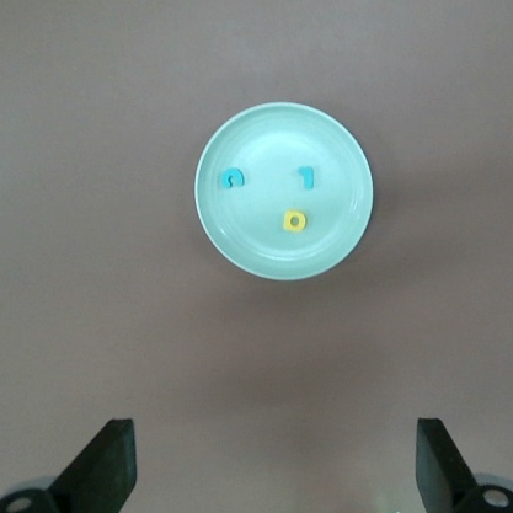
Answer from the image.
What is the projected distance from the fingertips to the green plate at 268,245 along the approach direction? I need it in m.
0.401

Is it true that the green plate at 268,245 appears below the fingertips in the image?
no

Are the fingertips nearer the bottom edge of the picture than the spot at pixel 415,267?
yes

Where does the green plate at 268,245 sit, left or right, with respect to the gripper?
left

